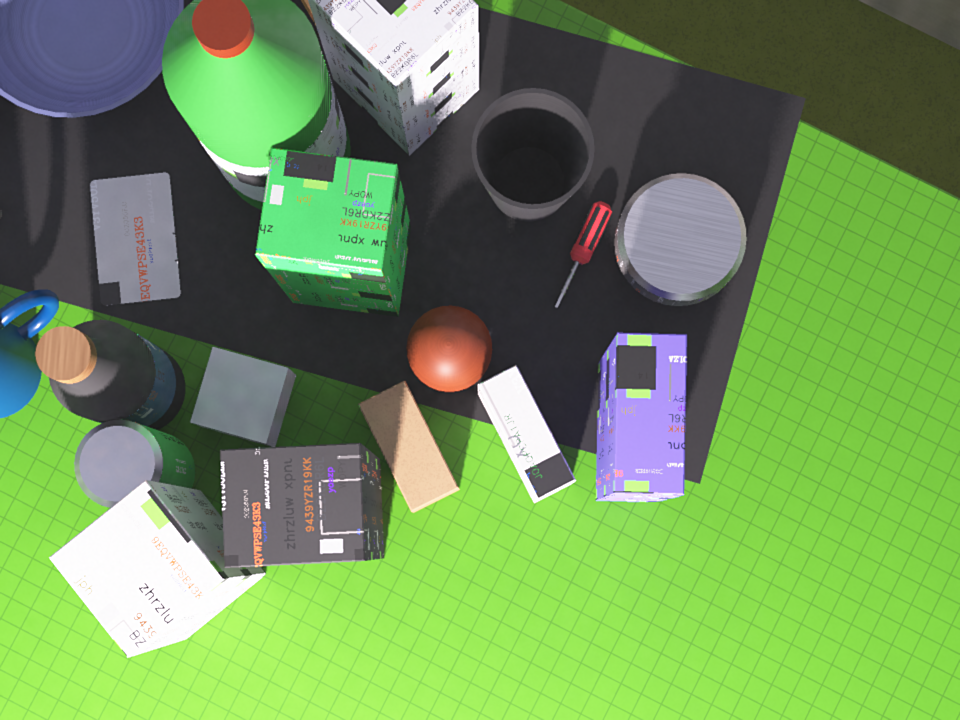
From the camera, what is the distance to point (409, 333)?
1.209m

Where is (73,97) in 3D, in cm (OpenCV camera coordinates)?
(-27.3, -17.7, 124.1)

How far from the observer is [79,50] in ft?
4.124

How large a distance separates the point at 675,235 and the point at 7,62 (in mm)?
462

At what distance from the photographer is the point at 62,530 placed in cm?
122.9

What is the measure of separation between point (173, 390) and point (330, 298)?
0.117 metres

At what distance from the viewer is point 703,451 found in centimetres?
123.3

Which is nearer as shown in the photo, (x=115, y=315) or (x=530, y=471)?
(x=530, y=471)

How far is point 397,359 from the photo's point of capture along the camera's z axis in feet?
4.067

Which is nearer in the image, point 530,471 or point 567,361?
point 530,471

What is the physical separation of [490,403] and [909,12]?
3.018 ft

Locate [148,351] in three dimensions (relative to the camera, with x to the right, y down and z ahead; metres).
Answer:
(-0.200, -0.005, 1.115)

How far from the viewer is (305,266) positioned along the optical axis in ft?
3.469

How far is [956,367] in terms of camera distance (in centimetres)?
123.9

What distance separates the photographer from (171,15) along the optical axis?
123.5cm

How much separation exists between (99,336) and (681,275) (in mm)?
382

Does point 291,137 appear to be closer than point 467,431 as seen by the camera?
Yes
